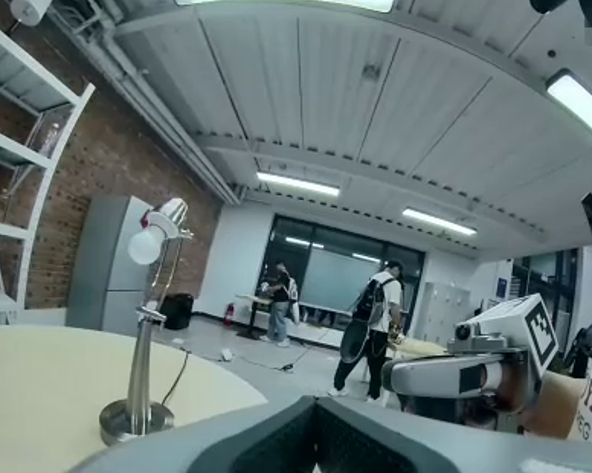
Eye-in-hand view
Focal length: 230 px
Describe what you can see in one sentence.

A metal desk lamp stands on a pale, rounded table in a large room with a brick wall, ceiling lights and two people in the background, with a robotic gripper on the right.

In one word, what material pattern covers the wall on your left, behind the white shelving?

Brick

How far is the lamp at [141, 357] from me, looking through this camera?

Roughly 32 centimeters

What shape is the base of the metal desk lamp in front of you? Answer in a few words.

Round and flat

